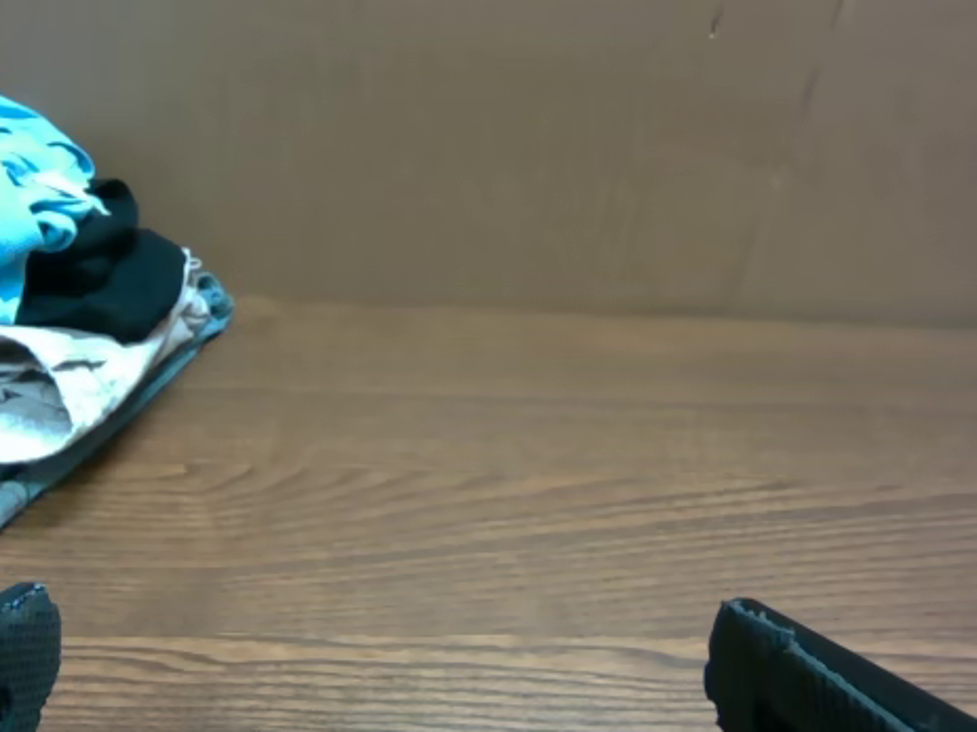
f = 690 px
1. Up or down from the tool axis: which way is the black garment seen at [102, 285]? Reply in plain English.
For pointing at the black garment seen at [102, 285], the required vertical shift in the gripper's frame is down.
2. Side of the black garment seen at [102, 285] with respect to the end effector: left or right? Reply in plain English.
With the gripper as reference, the black garment seen at [102, 285] sits to the left.
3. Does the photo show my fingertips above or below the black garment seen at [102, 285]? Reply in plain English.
The fingertips appear below the black garment seen at [102, 285] in the photo.
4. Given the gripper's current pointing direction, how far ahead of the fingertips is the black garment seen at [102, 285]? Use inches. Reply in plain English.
The along-axis distance from the fingertips to the black garment seen at [102, 285] works out to 12.3 in.
